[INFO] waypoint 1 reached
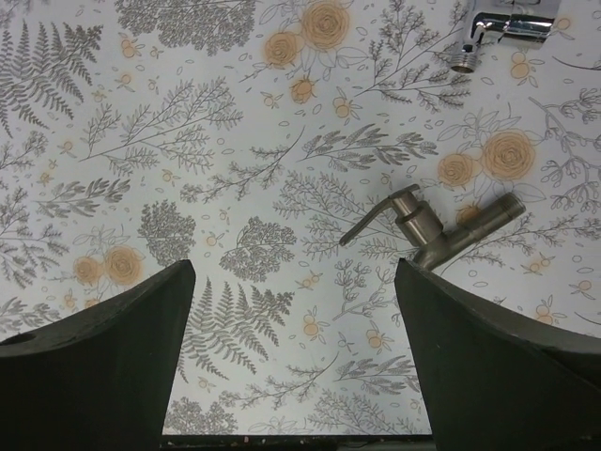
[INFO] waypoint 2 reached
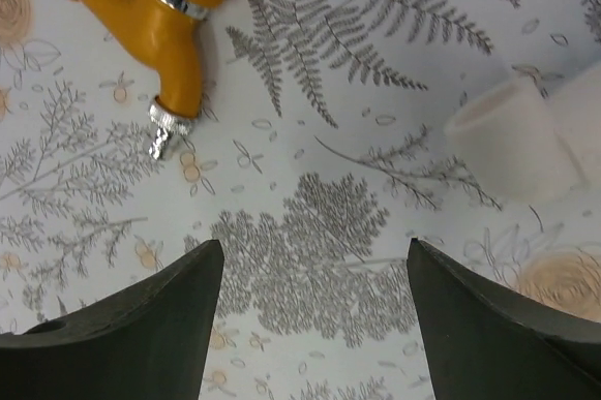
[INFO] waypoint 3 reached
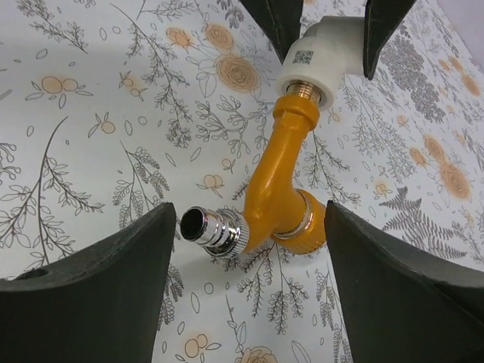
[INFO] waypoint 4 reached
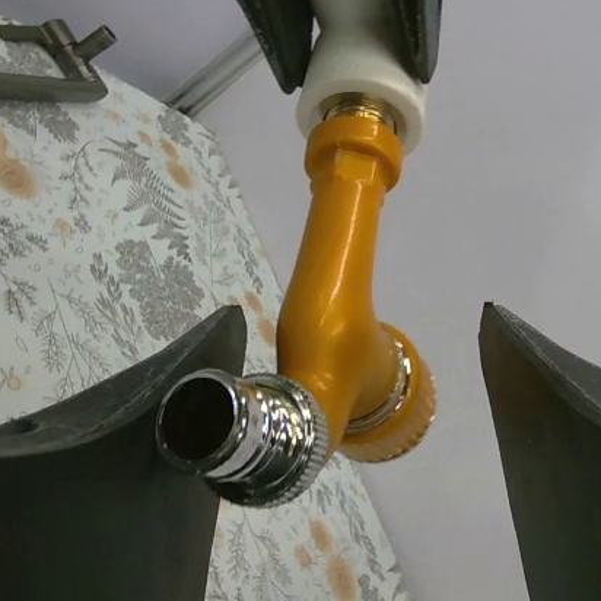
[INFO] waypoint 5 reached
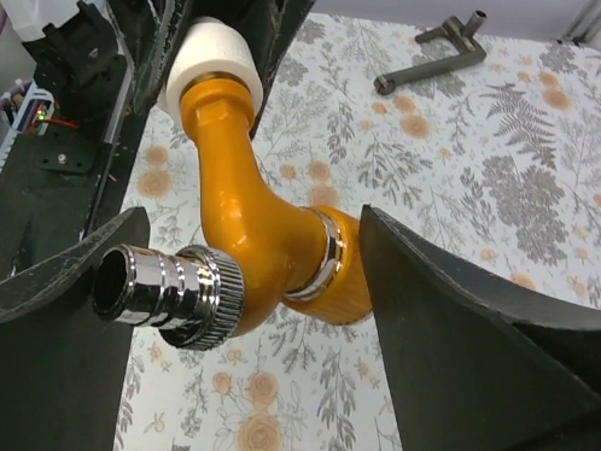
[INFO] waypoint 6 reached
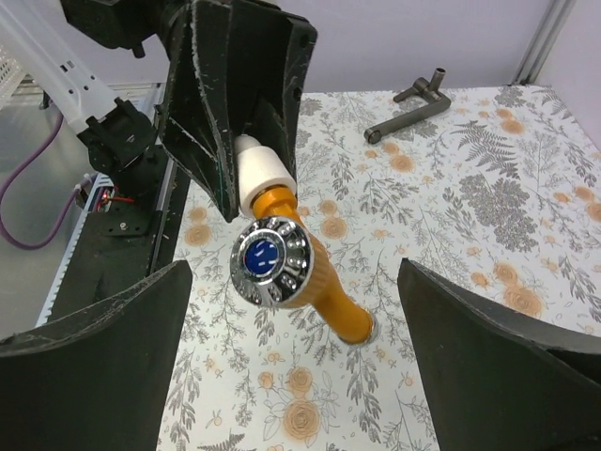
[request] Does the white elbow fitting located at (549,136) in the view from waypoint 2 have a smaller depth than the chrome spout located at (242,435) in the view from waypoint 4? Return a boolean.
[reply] false
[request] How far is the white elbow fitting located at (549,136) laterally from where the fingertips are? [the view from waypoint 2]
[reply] right by 7.8 centimeters
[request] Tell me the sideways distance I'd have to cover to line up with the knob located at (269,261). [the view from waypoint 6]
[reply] left by 0.9 centimeters
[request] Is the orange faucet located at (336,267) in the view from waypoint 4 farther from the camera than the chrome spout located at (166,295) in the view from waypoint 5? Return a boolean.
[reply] true
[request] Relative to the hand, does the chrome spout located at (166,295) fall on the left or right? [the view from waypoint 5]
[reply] left
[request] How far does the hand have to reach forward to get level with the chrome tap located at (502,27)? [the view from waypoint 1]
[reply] 19.4 centimeters
